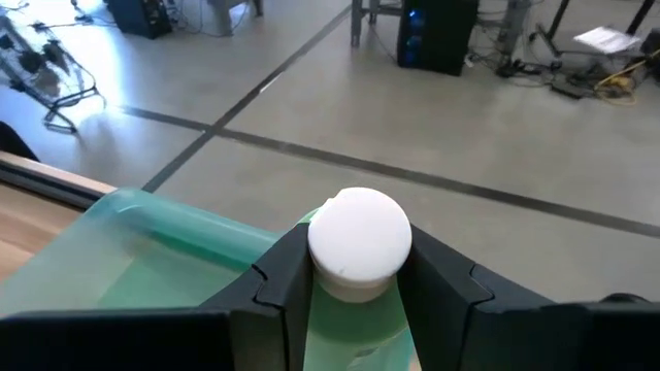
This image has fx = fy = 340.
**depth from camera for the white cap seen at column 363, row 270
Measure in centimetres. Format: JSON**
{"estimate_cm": 8.1}

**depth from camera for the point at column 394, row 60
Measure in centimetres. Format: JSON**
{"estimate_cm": 258.2}

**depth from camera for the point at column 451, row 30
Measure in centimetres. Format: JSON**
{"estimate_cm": 222.0}

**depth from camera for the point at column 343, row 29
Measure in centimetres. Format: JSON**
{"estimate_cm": 302.3}

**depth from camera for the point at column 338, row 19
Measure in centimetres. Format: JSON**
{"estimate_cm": 322.5}

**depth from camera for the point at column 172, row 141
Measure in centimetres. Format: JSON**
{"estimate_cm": 180.9}

